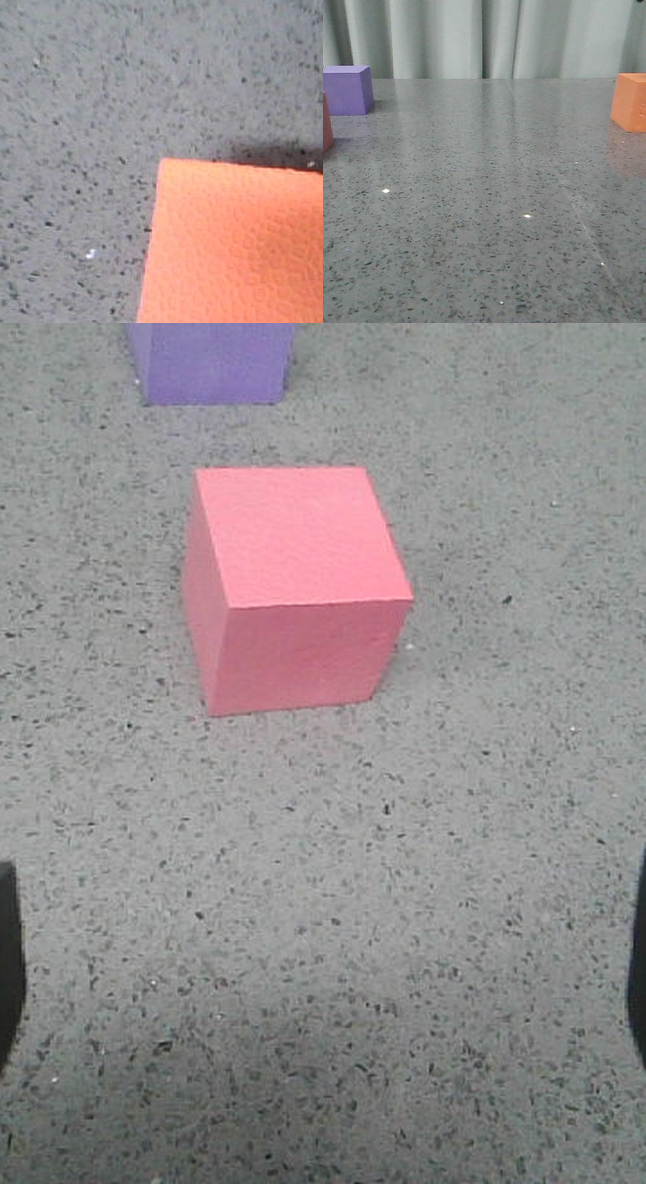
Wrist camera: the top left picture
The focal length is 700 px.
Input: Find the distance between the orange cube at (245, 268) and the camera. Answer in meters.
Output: Approx. 0.208 m
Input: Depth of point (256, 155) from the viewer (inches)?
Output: Approx. 10.9 in
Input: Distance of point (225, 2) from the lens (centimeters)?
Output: Approx. 29.2 cm
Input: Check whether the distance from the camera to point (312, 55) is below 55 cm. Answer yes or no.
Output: Yes
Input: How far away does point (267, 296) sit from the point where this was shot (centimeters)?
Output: Approx. 20.5 cm
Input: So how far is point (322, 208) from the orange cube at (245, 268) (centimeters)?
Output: Approx. 2.9 cm
